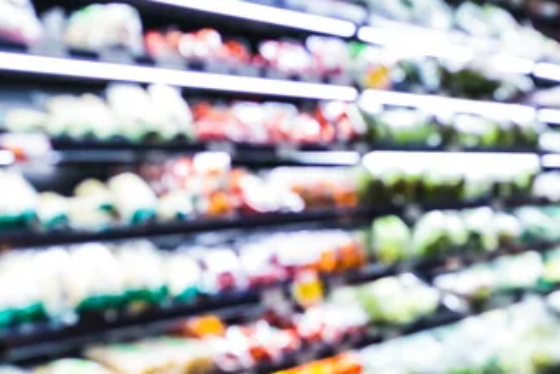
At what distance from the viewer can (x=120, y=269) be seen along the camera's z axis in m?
1.97

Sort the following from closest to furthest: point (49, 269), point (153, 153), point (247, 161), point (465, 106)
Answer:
1. point (49, 269)
2. point (153, 153)
3. point (247, 161)
4. point (465, 106)

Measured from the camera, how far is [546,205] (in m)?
4.04

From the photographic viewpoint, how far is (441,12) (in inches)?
121

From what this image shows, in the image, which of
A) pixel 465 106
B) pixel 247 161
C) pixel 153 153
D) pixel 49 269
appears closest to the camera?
pixel 49 269

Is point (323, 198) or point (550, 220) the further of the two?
point (550, 220)

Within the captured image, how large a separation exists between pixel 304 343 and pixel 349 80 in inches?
35.3

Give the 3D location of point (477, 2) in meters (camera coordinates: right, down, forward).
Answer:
(0.91, -0.85, 3.59)

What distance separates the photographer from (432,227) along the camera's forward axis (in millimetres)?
3020

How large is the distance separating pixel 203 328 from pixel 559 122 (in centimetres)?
257

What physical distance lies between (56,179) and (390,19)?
1281 millimetres

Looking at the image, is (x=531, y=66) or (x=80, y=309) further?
(x=531, y=66)

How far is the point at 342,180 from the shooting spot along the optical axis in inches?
105

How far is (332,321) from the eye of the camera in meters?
2.54

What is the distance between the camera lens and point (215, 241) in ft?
8.20

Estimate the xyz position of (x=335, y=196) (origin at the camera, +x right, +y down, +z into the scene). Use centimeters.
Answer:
(19, 3, 259)

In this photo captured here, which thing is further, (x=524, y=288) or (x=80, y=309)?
(x=524, y=288)

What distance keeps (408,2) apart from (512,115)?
1.00 metres

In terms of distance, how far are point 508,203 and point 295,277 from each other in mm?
1526

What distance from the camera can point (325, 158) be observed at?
9.60 ft

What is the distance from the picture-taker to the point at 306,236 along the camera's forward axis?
2.63 meters

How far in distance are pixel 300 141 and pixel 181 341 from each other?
2.43 ft

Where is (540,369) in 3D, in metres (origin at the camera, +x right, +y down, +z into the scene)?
(1.16, 0.81, 3.39)
